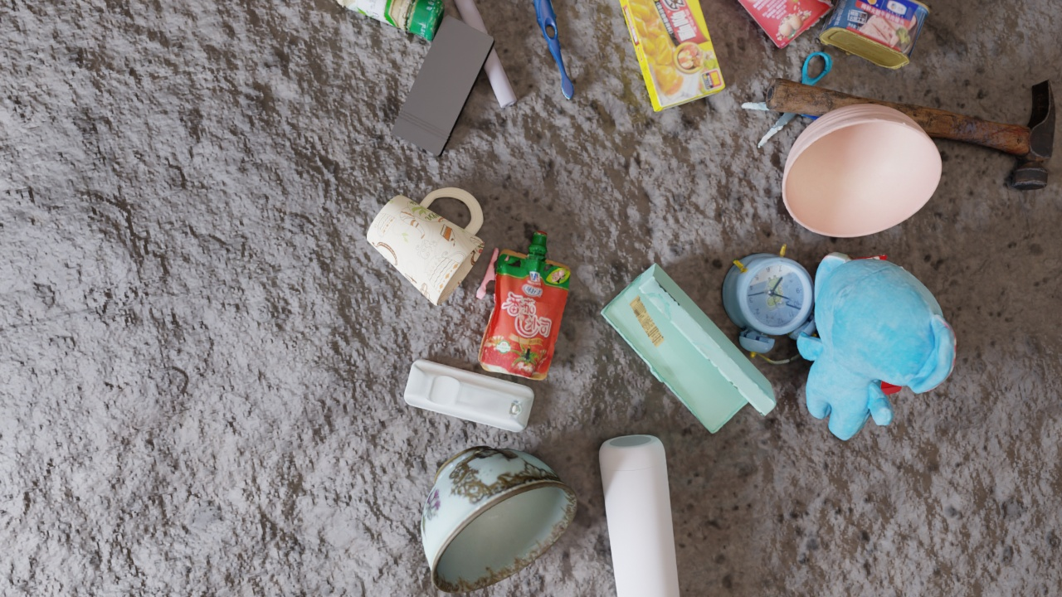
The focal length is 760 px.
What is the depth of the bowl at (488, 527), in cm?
75.9
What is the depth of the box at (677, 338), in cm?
80.7
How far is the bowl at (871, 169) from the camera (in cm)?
78.9
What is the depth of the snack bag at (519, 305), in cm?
79.9
